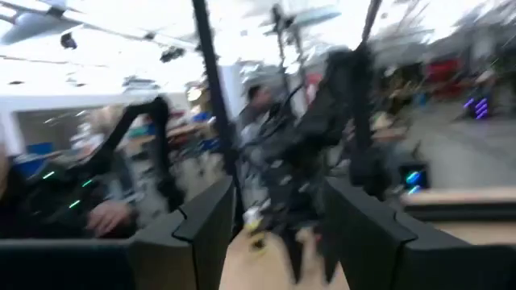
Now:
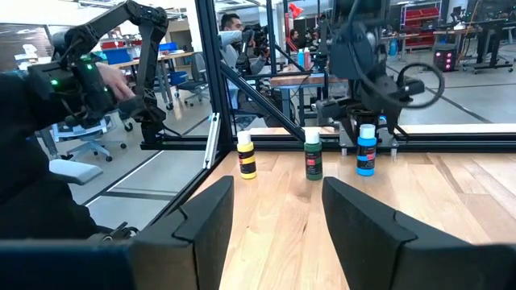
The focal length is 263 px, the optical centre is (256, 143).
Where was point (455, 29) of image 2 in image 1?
[479, 79]
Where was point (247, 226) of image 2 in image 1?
out of view
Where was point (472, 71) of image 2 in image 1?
[512, 117]
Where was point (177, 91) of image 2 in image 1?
[209, 155]
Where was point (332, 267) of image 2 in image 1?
out of view
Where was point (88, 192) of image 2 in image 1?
hidden
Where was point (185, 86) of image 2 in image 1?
[215, 151]
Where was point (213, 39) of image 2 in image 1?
[226, 126]
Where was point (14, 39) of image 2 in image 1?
[74, 120]
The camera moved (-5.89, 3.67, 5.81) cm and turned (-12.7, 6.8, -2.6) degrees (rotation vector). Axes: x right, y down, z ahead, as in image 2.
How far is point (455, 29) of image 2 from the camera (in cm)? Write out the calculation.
Match in image 1: (479, 79)
Lens distortion: small
With the camera's turn undone = (479, 79) rotated by (12.7, -6.8, 2.6) degrees = (448, 32)
Parallax in x = 448 - 455 = -7 px, too small to triangulate
Estimated depth ~ 503.4 cm
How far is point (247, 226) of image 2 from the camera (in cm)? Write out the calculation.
Match in image 1: out of view, so can't triangulate
Estimated depth ~ 41.5 cm
